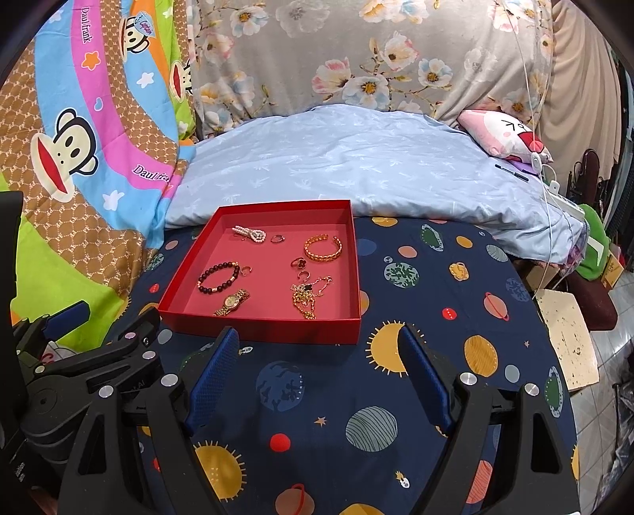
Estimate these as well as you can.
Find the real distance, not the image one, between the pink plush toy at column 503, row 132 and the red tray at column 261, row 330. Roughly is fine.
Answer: 1.08 m
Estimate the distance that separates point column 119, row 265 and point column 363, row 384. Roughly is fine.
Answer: 0.43 m
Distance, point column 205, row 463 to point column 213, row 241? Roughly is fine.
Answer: 0.34 m
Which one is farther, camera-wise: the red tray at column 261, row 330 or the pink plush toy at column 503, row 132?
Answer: the pink plush toy
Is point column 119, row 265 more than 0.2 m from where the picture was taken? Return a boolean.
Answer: true
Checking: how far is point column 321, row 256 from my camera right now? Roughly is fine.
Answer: 0.36 m
